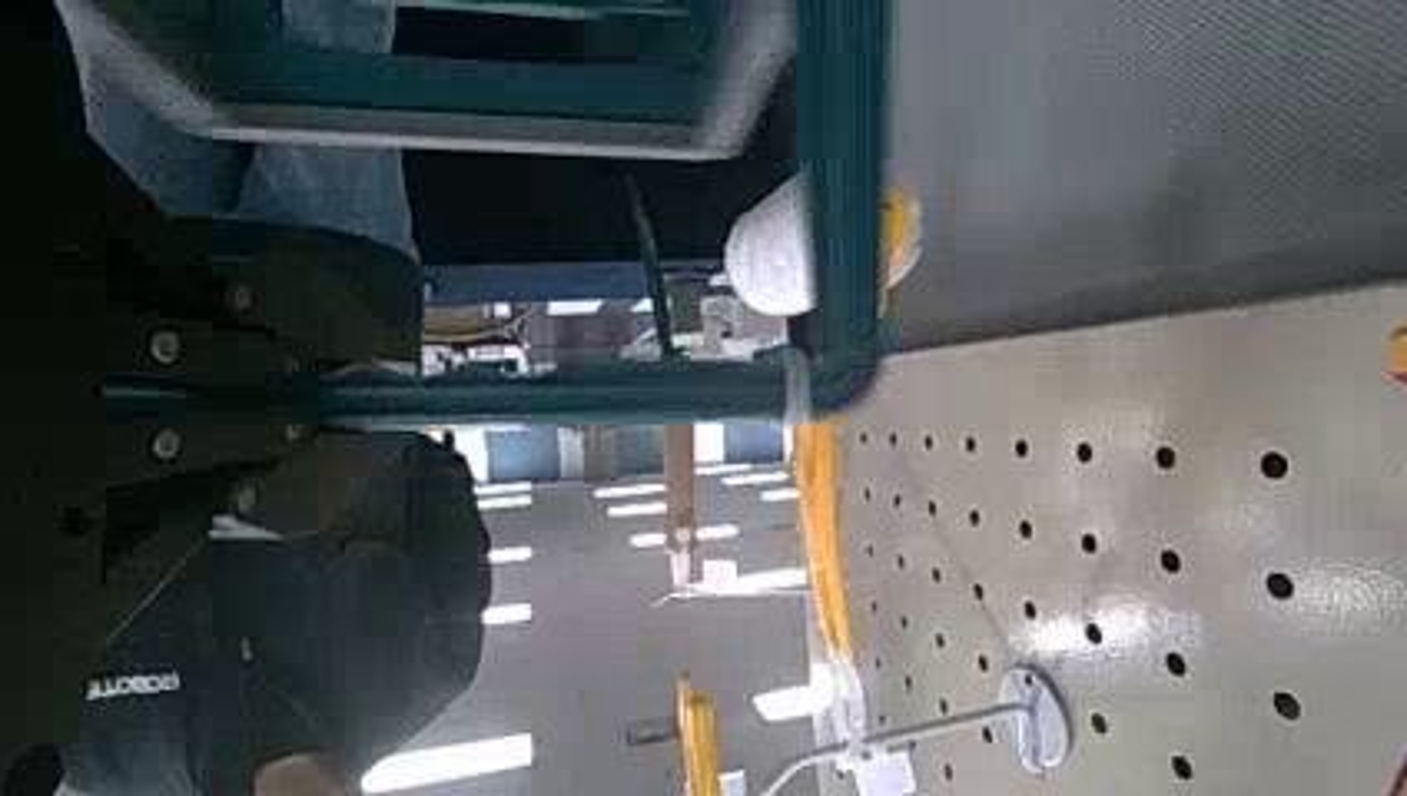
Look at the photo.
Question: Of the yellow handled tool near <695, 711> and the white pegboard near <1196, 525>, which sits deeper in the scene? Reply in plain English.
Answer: The yellow handled tool is deeper.

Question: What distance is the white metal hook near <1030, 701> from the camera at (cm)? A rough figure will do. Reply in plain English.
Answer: The white metal hook near <1030, 701> sits about 25 cm away.

